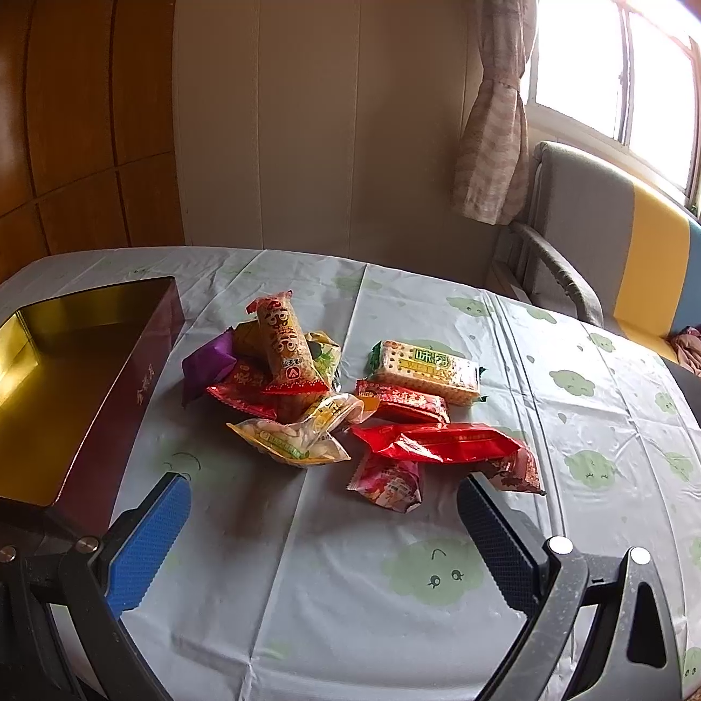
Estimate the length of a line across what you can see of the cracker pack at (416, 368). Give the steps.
True size ~ 10.1 cm
Edges: (370, 355), (480, 387)
Size in the image = sqrt((480 - 370)**2 + (387 - 355)**2) = 115 px
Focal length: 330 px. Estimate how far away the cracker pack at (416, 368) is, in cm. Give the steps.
Distance = focal length * true size / size in the image = 330 * 10.1 / 115 = 29.0 cm
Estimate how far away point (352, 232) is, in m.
1.277
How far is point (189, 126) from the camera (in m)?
1.057
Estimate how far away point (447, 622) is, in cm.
14.0
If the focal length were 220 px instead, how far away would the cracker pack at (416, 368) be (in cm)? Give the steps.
Distance = focal length * true size / size in the image = 220 * 10.1 / 115 = 19.3 cm
